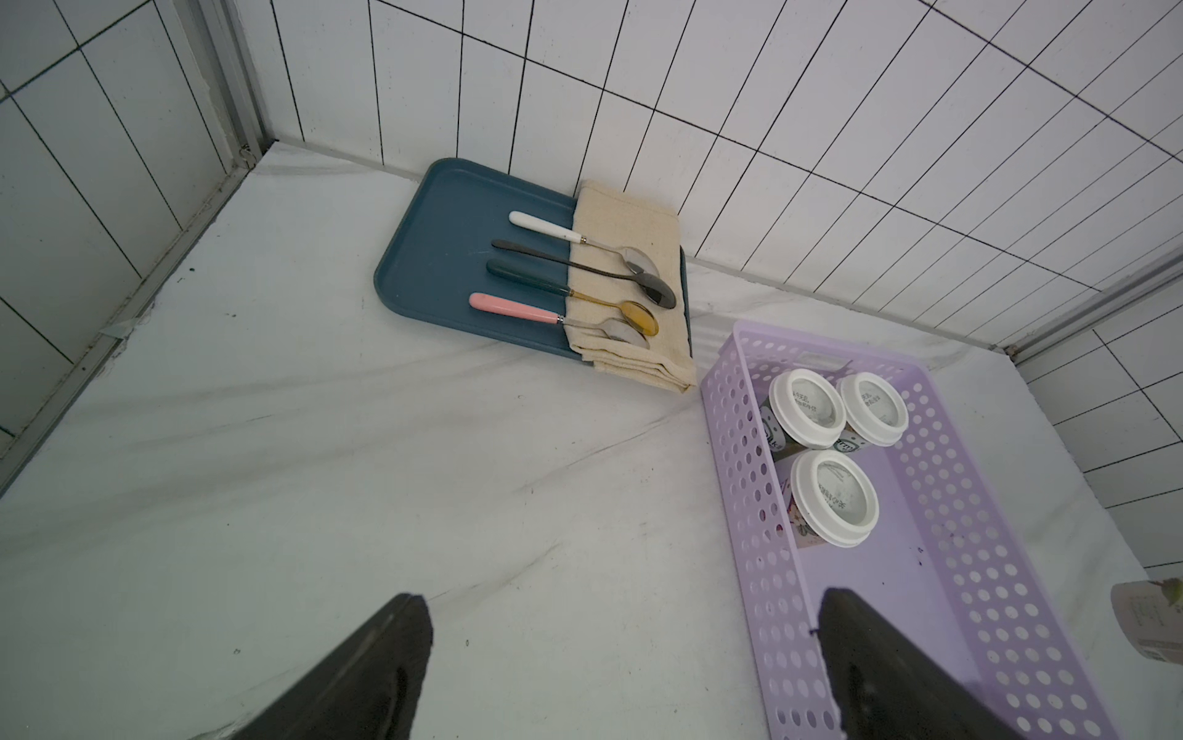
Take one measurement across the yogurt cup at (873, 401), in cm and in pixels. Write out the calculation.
Real size ≈ 7.1 cm
Endpoints: (870, 444), (875, 374)
Size in pixels = √((875 - 870)² + (444 - 374)²) = 70 px
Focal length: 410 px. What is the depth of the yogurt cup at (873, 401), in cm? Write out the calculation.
Distance from the camera = focal length × real size / size in pixels = 410 × 7.1 / 70 = 41.6 cm
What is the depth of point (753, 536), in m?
0.328
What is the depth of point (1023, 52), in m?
0.400
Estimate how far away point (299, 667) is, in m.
0.228
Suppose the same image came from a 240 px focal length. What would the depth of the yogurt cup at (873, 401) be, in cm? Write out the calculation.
Distance from the camera = focal length × real size / size in pixels = 240 × 7.1 / 70 = 24.3 cm
